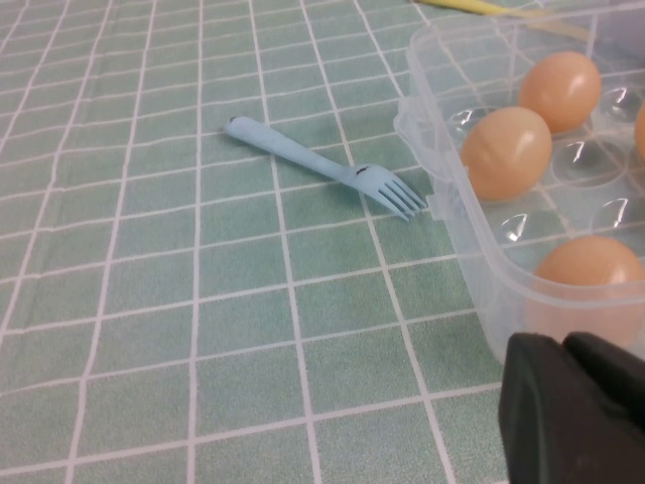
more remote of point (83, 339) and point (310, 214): point (310, 214)
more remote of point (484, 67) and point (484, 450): point (484, 67)
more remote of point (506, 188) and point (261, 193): point (261, 193)
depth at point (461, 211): 261 mm
